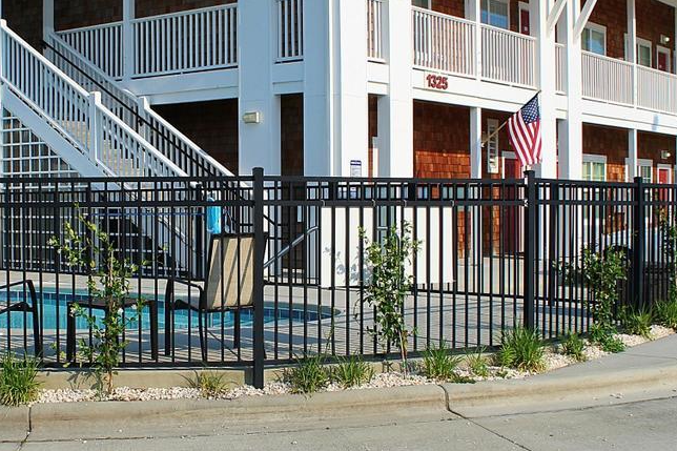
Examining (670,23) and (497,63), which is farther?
(670,23)

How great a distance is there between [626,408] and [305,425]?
256 centimetres

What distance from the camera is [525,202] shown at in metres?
8.74

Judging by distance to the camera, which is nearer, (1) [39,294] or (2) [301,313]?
(1) [39,294]

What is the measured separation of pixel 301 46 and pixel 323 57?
1.88ft

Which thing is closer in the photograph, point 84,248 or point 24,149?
point 84,248

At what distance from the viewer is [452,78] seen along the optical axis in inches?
696

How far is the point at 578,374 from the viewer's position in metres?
8.30

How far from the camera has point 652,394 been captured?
827 cm

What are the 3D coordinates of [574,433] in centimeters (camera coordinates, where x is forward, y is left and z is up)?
(699, -161, -143)

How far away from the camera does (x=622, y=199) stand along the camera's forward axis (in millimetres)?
10331

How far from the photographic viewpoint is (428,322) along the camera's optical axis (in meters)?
7.97

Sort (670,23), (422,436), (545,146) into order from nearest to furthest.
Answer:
(422,436), (545,146), (670,23)

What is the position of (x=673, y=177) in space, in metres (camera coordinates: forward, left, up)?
(29.11, -9.46, 1.39)

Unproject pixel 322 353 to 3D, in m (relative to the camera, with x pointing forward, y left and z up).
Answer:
(7.87, 0.14, -1.02)

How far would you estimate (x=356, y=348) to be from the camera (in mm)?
8650

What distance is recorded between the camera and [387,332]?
26.2ft

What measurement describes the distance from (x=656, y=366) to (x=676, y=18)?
68.7ft

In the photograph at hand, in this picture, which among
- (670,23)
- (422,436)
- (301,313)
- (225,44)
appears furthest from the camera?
(670,23)

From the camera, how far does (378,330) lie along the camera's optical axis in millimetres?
8115

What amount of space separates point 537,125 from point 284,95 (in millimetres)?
4651

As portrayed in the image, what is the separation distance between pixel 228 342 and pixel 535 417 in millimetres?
3081

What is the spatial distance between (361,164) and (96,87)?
19.5ft
